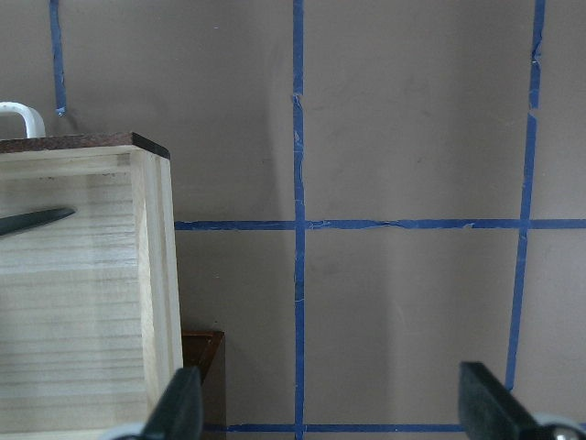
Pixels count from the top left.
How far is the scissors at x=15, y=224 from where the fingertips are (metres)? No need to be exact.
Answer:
0.30
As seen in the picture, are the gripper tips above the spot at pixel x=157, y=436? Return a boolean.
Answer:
True
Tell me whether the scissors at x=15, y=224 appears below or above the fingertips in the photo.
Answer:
Above
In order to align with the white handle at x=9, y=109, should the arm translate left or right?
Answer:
left
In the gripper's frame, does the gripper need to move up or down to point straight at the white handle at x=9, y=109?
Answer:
up
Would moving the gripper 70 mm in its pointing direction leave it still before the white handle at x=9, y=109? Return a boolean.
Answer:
True
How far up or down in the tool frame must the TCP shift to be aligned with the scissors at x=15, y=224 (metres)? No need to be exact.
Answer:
up by 0.04
